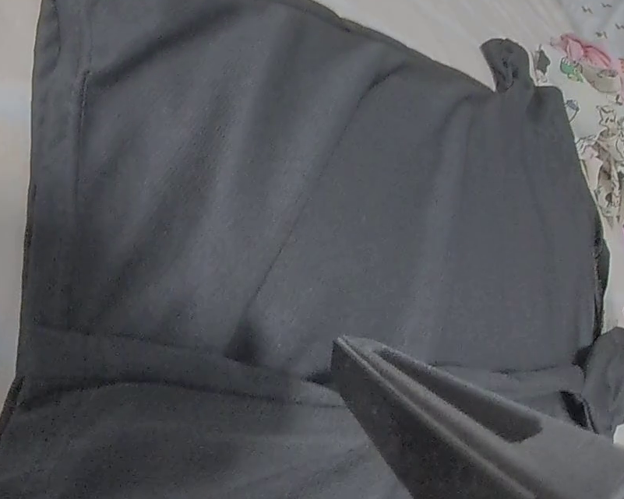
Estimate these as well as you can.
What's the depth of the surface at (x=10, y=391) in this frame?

Roughly 9.3 cm

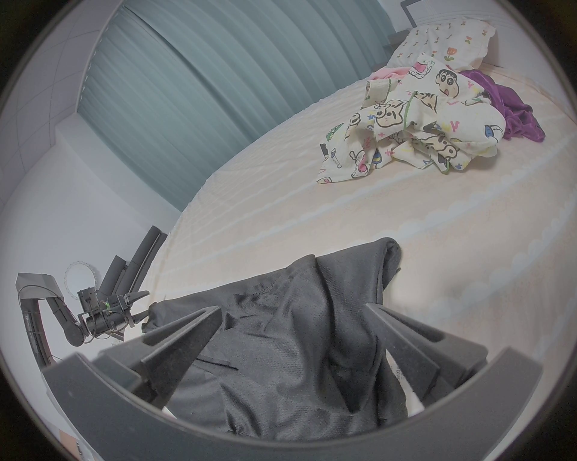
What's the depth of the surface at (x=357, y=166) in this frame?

Roughly 19.4 cm

